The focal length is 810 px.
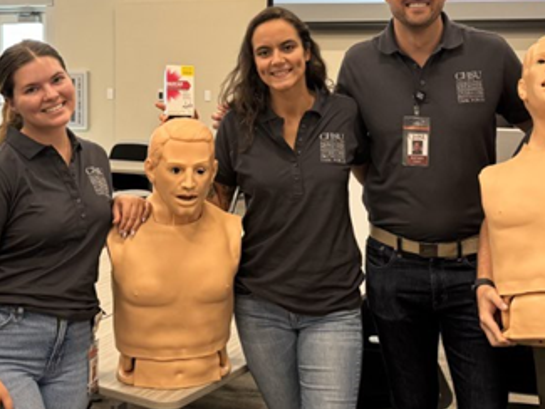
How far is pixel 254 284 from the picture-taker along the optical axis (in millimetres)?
2106

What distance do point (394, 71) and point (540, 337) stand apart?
2.56 ft

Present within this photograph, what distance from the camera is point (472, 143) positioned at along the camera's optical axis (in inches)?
81.7

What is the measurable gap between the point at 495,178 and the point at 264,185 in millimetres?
563

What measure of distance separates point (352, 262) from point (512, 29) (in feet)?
17.6

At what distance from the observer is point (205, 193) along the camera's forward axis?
83.4 inches

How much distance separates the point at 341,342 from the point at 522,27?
18.0 feet

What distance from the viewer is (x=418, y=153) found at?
6.78 ft

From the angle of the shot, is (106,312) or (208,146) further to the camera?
(106,312)

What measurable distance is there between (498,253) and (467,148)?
12.3 inches

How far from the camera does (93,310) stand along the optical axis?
6.43 feet

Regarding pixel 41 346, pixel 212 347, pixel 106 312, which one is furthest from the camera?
pixel 106 312

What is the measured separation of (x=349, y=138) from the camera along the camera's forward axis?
210 cm

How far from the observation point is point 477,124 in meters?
2.08

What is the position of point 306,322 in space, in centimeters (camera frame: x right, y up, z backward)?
(8, -30, -205)

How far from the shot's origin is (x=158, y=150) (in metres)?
2.12

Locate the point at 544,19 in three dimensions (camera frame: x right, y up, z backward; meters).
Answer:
(2.24, 1.52, -6.72)

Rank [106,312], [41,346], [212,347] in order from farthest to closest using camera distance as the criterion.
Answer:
[106,312] → [212,347] → [41,346]

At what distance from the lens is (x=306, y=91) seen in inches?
84.0

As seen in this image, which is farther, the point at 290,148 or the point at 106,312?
the point at 106,312

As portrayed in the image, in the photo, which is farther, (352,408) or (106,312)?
(106,312)

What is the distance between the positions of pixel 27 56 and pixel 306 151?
0.71 meters

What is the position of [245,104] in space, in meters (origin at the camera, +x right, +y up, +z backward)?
(-0.07, 0.26, -2.13)
